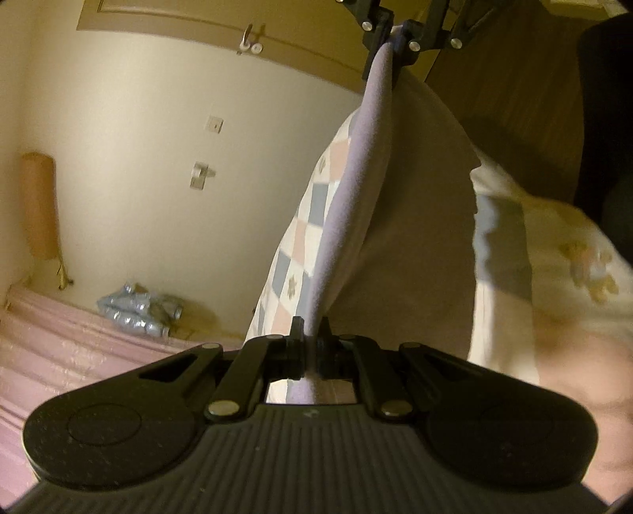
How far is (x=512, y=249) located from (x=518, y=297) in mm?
46

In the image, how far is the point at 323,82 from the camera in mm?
1513

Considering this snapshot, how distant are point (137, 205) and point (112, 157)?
1.304 ft

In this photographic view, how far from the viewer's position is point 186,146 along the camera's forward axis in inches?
63.90

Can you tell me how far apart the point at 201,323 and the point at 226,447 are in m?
2.539

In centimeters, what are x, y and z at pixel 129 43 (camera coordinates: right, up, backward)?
(-108.1, 124.6, -115.6)

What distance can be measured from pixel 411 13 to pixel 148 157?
1.779m

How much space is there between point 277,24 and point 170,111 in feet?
2.651

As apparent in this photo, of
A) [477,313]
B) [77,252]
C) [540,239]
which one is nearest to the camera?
[540,239]

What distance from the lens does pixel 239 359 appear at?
85 millimetres

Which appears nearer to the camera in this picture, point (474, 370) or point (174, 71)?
point (474, 370)

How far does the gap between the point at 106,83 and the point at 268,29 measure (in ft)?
3.510

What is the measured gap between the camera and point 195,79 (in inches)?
54.82

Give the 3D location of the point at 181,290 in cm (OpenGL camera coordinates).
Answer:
(-108.0, -32.0, -226.3)

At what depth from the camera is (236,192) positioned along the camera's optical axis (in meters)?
1.851

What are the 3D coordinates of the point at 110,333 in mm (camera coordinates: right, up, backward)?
(-1564, -635, -1839)

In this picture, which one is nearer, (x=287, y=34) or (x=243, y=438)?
(x=243, y=438)

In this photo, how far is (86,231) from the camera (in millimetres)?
1815

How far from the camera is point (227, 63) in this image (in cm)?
136.8

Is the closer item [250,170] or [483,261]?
[483,261]

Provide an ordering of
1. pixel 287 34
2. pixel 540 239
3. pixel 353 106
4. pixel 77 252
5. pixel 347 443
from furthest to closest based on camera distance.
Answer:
1. pixel 77 252
2. pixel 353 106
3. pixel 287 34
4. pixel 540 239
5. pixel 347 443

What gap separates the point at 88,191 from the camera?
164.5 cm

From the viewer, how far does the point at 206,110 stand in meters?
1.517
